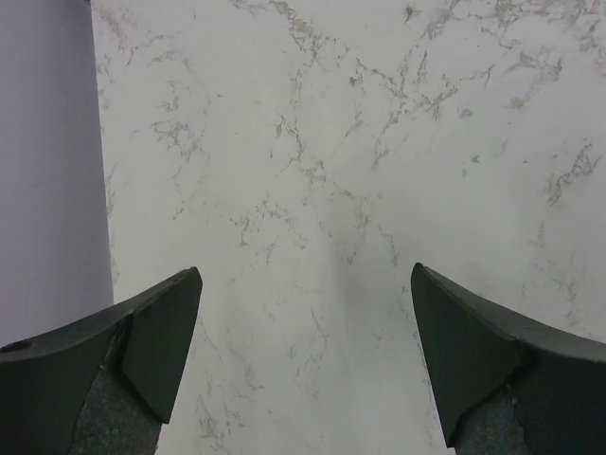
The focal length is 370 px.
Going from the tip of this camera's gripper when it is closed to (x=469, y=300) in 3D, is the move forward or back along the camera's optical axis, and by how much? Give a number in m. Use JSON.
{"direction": "back", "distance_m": 0.043}

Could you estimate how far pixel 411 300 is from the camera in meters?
0.238

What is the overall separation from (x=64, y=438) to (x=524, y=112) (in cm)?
26.5

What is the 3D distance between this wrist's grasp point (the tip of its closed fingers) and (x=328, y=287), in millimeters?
119

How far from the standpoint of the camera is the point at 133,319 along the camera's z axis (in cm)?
9.3

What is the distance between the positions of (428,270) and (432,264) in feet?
0.341

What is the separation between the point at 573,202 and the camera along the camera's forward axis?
0.207 metres

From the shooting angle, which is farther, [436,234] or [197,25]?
[197,25]

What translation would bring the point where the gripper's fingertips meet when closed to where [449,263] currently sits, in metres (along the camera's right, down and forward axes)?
(0.090, 0.003, 0.082)

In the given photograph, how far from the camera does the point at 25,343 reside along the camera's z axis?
77 mm

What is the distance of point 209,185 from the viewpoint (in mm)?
335

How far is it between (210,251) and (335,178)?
0.413 ft

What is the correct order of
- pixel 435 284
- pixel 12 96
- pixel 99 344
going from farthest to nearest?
pixel 12 96 → pixel 435 284 → pixel 99 344

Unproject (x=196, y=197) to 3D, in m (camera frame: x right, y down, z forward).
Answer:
(-0.102, -0.029, 0.339)

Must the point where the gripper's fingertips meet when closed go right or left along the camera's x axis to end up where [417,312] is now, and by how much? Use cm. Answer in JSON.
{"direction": "right", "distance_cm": 4.3}

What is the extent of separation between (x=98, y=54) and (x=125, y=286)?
12.12 inches

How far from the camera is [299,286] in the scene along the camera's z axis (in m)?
0.275

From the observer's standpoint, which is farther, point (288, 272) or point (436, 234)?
point (288, 272)

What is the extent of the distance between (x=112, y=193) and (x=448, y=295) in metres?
0.385

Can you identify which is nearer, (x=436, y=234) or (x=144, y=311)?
(x=144, y=311)

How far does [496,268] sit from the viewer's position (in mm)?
219

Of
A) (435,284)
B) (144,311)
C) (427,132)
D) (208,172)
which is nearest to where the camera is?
(144,311)

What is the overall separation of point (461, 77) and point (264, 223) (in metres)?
0.178

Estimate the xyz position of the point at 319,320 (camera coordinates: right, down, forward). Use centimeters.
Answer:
(0.8, 6.5, 26.3)

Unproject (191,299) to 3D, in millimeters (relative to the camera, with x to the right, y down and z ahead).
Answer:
(-44, 27, 141)

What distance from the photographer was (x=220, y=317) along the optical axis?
0.302m

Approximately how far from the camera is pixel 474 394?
94 mm
